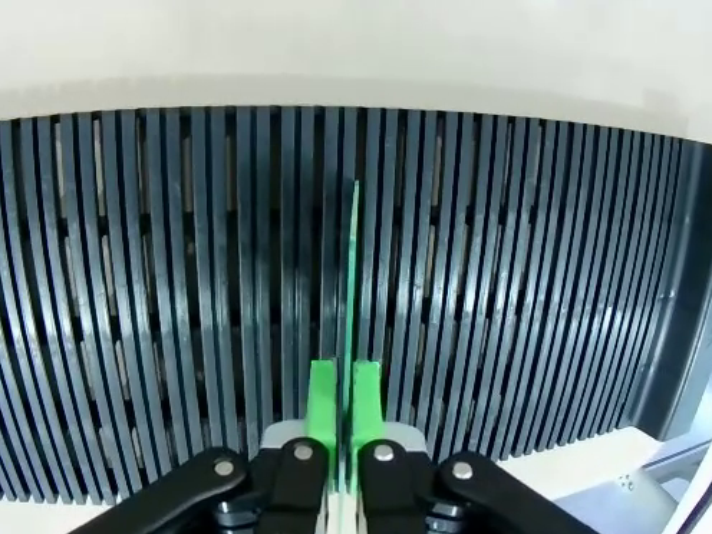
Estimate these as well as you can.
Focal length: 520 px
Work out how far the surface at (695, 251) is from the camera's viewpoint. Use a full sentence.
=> Seen from the camera, the surface at (695, 251) lies at a depth of 242 millimetres.
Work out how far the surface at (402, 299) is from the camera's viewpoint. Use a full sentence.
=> Seen from the camera, the surface at (402, 299) lies at a depth of 212 millimetres.
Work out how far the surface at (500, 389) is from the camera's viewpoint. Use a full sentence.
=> Seen from the camera, the surface at (500, 389) lies at a depth of 242 millimetres.
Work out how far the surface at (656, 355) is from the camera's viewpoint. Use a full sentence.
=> Seen from the camera, the surface at (656, 355) lies at a depth of 267 millimetres.
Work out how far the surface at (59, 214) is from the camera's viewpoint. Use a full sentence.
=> Seen from the camera, the surface at (59, 214) lies at a depth of 167 millimetres.
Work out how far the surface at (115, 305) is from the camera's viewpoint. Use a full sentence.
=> Seen from the camera, the surface at (115, 305) lies at a depth of 184 millimetres.
